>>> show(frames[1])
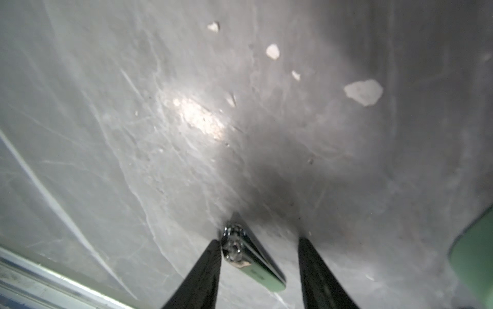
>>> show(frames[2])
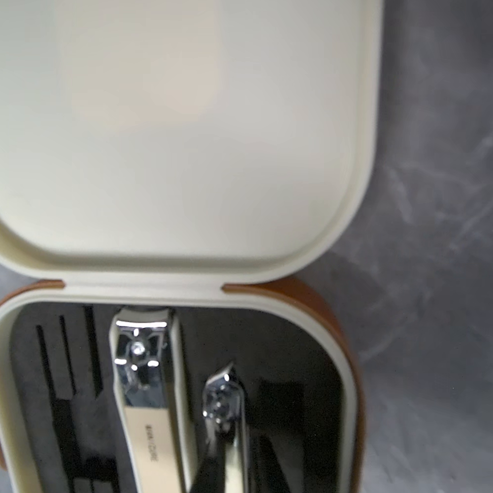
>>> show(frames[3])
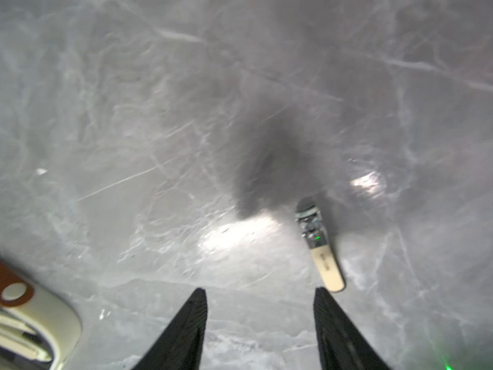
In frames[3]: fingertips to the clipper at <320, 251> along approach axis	0.030m
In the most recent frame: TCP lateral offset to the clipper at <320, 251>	right 0.040m
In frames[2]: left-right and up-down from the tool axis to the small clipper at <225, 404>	right 0.001m, then up 0.015m
